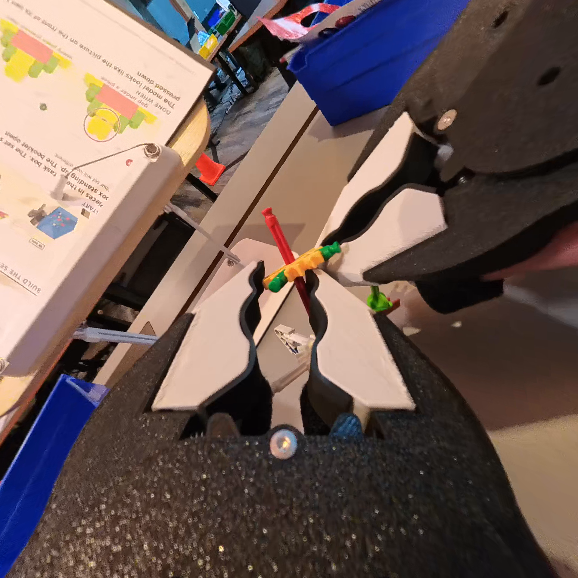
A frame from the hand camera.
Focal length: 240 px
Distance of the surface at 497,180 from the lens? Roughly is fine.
0.06 meters
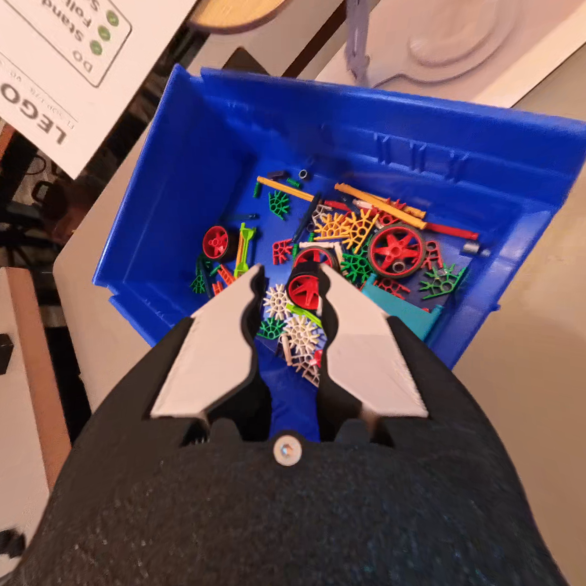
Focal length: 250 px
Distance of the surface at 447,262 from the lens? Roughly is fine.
0.20 meters
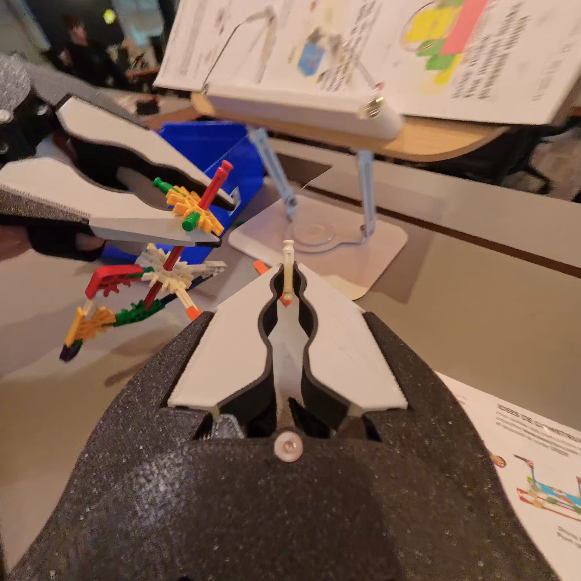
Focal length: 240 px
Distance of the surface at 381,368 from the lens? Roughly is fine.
0.07 meters
